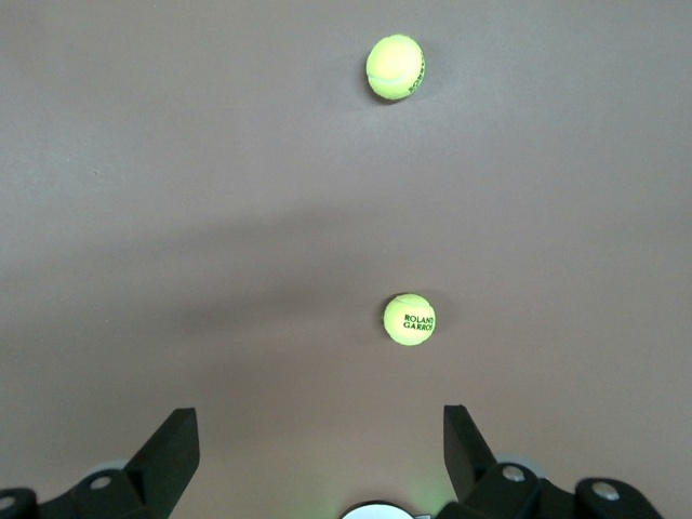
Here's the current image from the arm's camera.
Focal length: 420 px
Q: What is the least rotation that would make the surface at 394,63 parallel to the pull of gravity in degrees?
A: 78
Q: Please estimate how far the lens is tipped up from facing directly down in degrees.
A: 15
